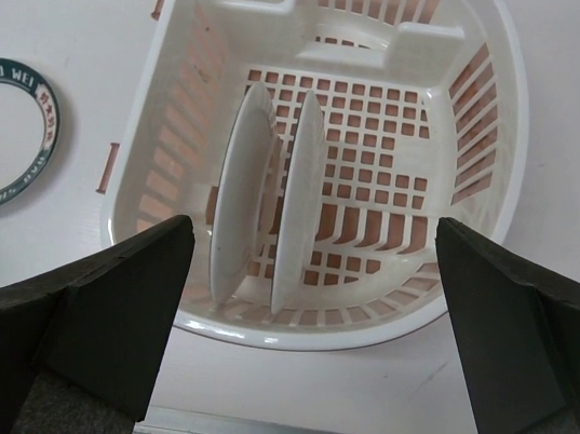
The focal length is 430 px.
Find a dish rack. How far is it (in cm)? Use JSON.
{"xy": [356, 12], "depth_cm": 52.5}
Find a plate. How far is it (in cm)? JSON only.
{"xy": [15, 104], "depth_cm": 51.9}
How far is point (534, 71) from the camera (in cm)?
54.6
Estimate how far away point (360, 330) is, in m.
0.303
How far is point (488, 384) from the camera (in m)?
0.100
